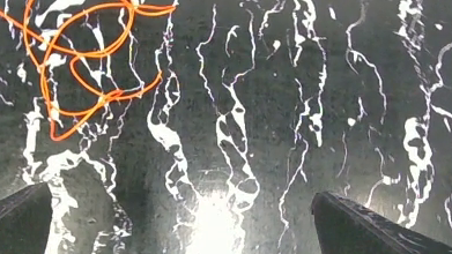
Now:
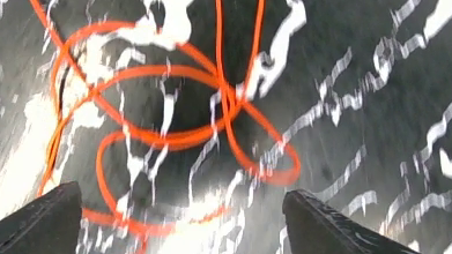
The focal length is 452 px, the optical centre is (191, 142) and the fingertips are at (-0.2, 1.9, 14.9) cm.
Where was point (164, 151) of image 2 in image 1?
[108, 59]
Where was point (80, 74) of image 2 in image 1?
[40, 39]
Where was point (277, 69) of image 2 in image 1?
out of view
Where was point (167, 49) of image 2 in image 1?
[79, 4]
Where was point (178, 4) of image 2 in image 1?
out of view
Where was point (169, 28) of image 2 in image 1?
out of view
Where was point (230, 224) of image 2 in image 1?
[168, 80]
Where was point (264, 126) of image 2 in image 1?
[154, 16]
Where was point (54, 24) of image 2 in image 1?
[13, 19]
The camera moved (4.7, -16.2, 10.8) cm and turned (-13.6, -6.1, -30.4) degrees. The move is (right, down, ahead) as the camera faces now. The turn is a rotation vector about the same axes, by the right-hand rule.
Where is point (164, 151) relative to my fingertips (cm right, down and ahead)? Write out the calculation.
Match in image 1: (108, 59)
Lens distortion: small
Without the rotation = (108, 59) rotated by (13.6, 6.1, 30.4) degrees = (237, -74)
Disparity in y = -74 − 151 = -225 px
Pixels from centre = -74 − 142 = -216 px
Depth = (focal length × move down − pixels from centre × move ahead) ÷ disparity = (452 × (-16.2) − (-216) × 10.8) ÷ (-225) = (-7322.4 − (-2332.8)) ÷ (-225) = -4989.6 ÷ (-225) = 22.2 cm
Right of the camera = (x − centre x) × depth ÷ focal length = (164 − 191) × 22.2 ÷ 452 = -1.3 cm
Down from the camera = (y − centre y) × depth ÷ focal length = (151 − 142) × 22.2 ÷ 452 = 0.4 cm
Offset = (right, down, depth) − fingertips = (-1.3, 0.4, 22.2) − (-0.2, 1.9, 14.9) = (-1.1, -1.5, 7.3) cm
Between the fingers? no
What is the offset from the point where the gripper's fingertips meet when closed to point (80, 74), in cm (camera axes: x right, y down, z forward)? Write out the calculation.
Match in image 1: (40, 39)
Lens distortion: small
Without the rotation = (40, 39) rotated by (13.6, 6.1, 30.4) degrees = (184, -131)
Disparity in y = -131 − 74 = -205 px
Pixels from centre = -131 − 142 = -273 px
Depth = (focal length × move down − pixels from centre × move ahead) ÷ disparity = (452 × (-16.2) − (-273) × 10.8) ÷ (-205) = (-7322.4 − (-2948.4)) ÷ (-205) = -4374 ÷ (-205) = 21.3 cm
Right of the camera = (x − centre x) × depth ÷ focal length = (80 − 191) × 21.3 ÷ 452 = -5.2 cm
Down from the camera = (y − centre y) × depth ÷ focal length = (74 − 142) × 21.3 ÷ 452 = -3.2 cm
Offset = (right, down, depth) − fingertips = (-5.2, -3.2, 21.3) − (-0.2, 1.9, 14.9) = (-5.0, -5.1, 6.4) cm
Between the fingers? no
